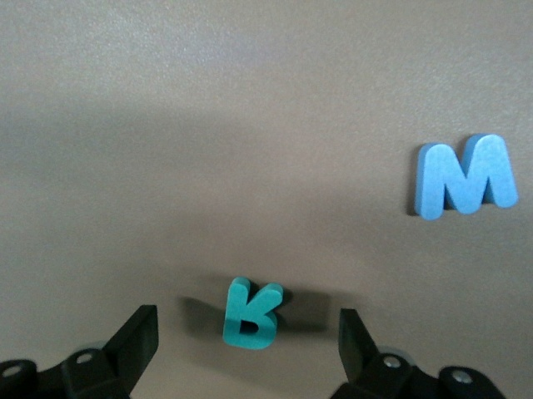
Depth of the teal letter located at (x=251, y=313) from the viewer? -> ~0.150 m
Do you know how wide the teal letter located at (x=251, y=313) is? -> ~0.024 m
